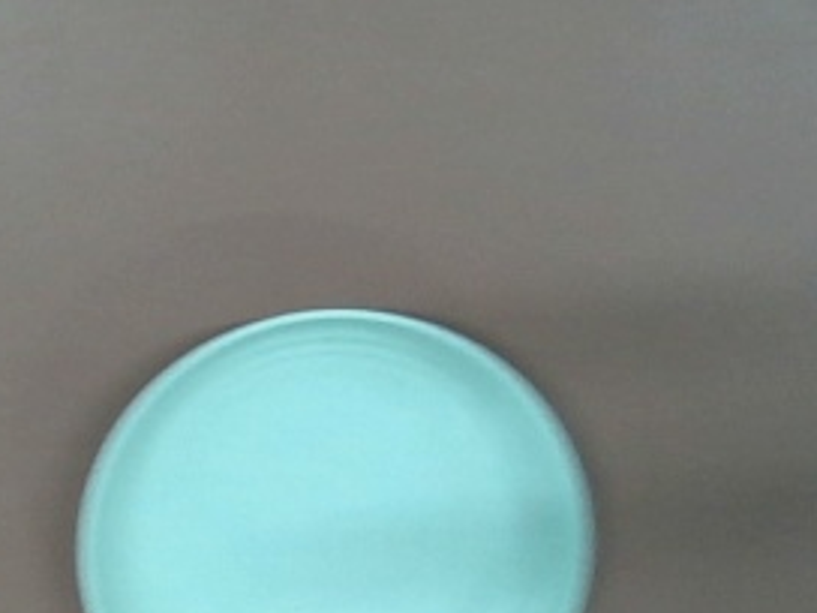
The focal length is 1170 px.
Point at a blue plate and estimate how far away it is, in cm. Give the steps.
Position in the image: (337, 515)
Opposite edges: (79, 546), (590, 546)
Span in pixels = 590 - 79 = 511 px
Real span ≈ 20.1 cm
Depth = focal length * real span / span in pixels = 1170 * 20.1 / 511 = 46.0 cm
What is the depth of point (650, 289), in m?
0.451
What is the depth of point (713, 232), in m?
0.445
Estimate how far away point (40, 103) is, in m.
0.432
